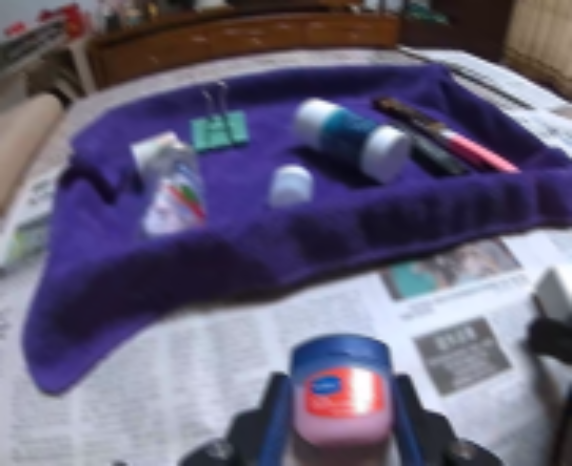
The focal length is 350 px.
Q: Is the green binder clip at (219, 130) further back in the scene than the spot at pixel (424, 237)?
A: Yes.
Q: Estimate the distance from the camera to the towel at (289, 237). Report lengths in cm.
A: 15.1
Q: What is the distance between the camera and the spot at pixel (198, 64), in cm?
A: 181.3
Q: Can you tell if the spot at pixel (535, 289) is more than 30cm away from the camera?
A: No.
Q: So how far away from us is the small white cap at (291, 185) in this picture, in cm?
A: 18.5
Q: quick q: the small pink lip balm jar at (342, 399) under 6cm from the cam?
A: No.
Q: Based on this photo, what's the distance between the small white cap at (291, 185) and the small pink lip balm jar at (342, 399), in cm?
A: 11.7
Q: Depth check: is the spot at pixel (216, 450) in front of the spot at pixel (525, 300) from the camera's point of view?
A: Yes.
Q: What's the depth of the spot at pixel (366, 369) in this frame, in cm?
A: 10.3
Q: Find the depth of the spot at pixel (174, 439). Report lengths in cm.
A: 11.5
